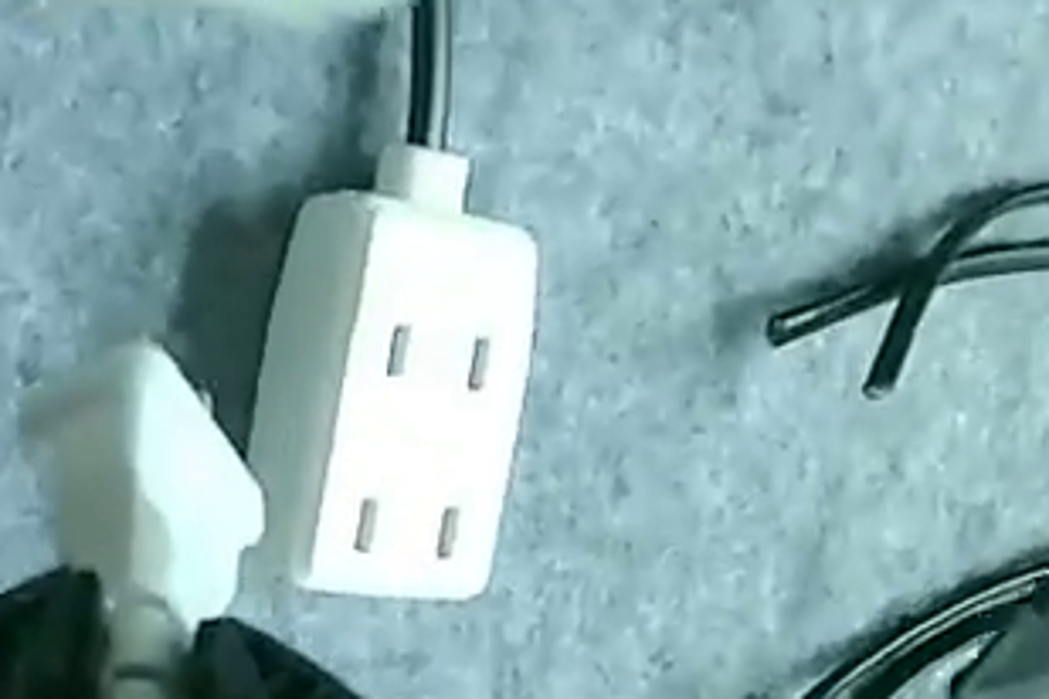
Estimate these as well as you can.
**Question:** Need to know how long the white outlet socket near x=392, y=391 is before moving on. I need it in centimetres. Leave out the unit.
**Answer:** 5.1

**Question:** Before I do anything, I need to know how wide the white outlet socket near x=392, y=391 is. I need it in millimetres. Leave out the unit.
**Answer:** 32

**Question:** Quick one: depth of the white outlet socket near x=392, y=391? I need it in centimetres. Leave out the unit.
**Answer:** 17.9

